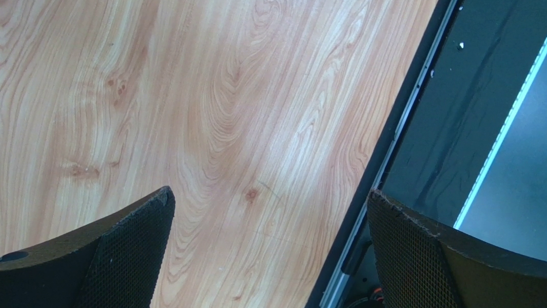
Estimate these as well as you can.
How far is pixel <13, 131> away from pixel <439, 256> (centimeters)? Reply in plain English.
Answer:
Measured in 3D, the distance from pixel <13, 131> to pixel <439, 256> is 35.6 cm.
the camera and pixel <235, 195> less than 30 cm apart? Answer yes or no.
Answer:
No.
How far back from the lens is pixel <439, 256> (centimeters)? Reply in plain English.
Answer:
The distance between the lens and pixel <439, 256> is 8.5 cm.
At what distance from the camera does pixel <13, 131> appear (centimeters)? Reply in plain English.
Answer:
The camera is separated from pixel <13, 131> by 30.0 cm.
